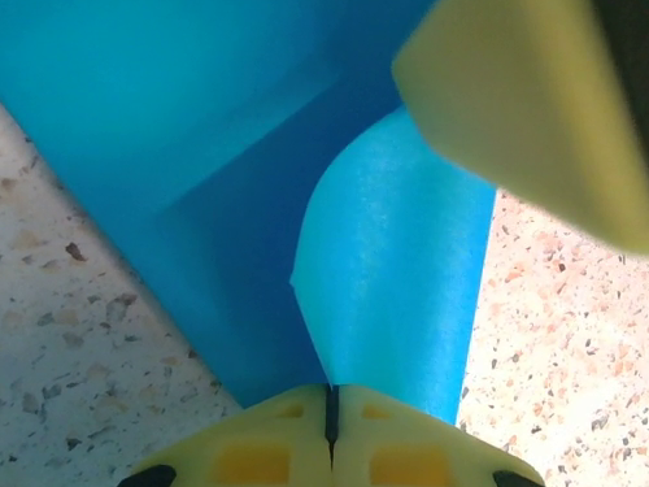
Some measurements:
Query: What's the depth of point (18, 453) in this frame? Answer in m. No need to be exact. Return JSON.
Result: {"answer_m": 0.08}
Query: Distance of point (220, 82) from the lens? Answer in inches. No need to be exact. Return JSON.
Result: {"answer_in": 4}
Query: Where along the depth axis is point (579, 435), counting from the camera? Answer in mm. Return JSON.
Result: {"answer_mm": 132}
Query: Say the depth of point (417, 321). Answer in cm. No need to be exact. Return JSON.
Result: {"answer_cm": 11}
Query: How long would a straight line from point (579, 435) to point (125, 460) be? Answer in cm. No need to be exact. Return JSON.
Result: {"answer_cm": 11}
